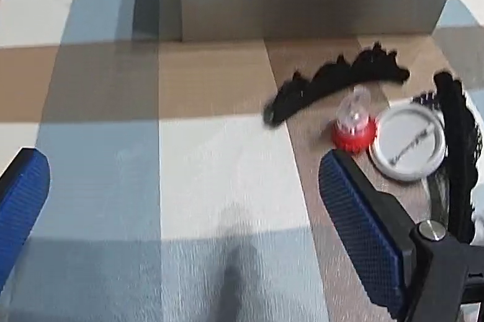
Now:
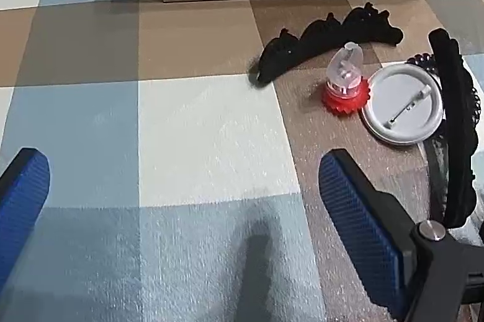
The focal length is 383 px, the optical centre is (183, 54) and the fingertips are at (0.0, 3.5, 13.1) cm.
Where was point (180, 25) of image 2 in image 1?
[198, 66]
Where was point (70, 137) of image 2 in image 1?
[93, 172]
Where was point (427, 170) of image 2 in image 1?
[429, 203]
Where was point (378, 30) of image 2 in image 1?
[386, 70]
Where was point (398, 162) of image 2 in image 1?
[402, 196]
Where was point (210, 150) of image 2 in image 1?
[226, 188]
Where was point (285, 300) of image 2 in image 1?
out of view
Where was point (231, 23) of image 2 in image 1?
[246, 65]
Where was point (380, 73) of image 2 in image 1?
[386, 112]
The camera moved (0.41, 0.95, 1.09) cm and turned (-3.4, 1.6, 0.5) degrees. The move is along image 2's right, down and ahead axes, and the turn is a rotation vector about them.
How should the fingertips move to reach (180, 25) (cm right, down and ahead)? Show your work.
In image 1: (198, 66)
Lens distortion: small
With the camera's turn undone = (198, 66) rotated by (3.4, -1.6, -0.5) degrees = (187, 43)
Disparity in y = 43 − 25 = 18 px
Pixels from centre = 43 − 54 = -11 px
Depth = (focal length × move down − pixels from centre × move ahead) / disparity = (383 × 0.95 − (-11) × 1.09) / 18 = (363.85 − (-11.99)) / 18 = 375.84 / 18 = 20.9 cm
Right of the camera = (x − centre x) × depth / focal length = (180 − 183) × 20.9 / 383 = -0.2 cm
Down from the camera = (y − centre y) × depth / focal length = (25 − 54) × 20.9 / 383 = -1.6 cm
Offset = (right, down, depth) − fingertips = (-0.2, -1.6, 20.9) − (0.0, 3.5, 13.1) = (-0.2, -5.1, 7.8) cm
If I closed now, would that point be between the fingertips? no
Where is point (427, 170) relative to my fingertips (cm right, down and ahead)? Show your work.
In image 1: (429, 203)
Lens distortion: too large to triangulate
Estimated depth ≈ 14.1 cm
Right of the camera ≈ 10.9 cm
Down from the camera ≈ 5.2 cm
Offset = (right, down, depth) − fingertips = (10.9, 5.2, 14.1) − (0.0, 3.5, 13.1) = (10.9, 1.7, 1.0) cm
If I closed now, would that point be between the fingertips? no
